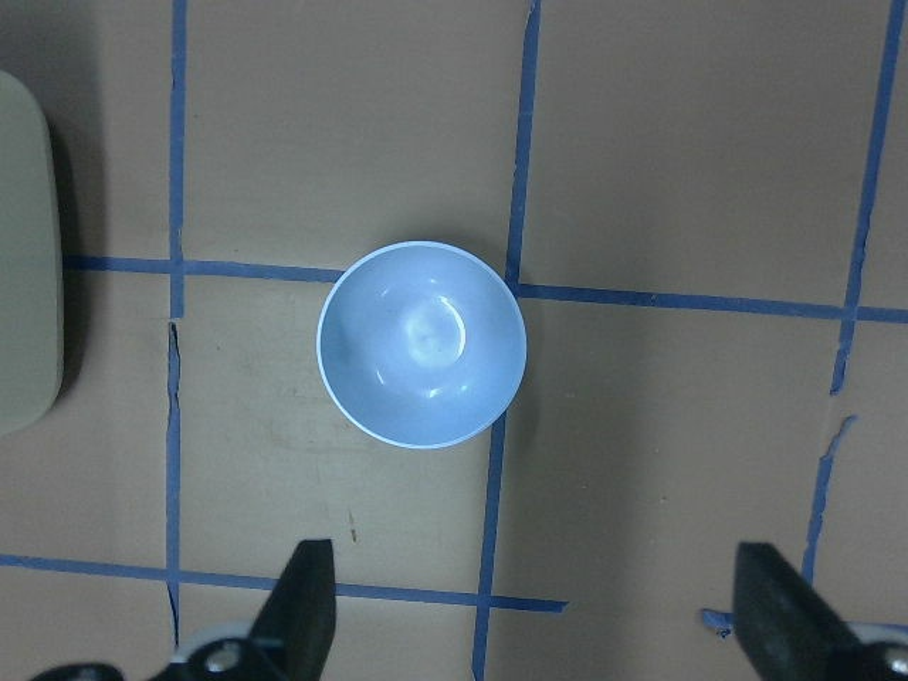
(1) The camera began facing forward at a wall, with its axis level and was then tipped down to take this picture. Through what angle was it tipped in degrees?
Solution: 81°
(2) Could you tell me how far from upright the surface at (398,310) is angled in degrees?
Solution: 72°
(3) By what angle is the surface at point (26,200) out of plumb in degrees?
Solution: 45°
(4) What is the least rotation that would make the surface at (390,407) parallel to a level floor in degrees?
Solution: 62°
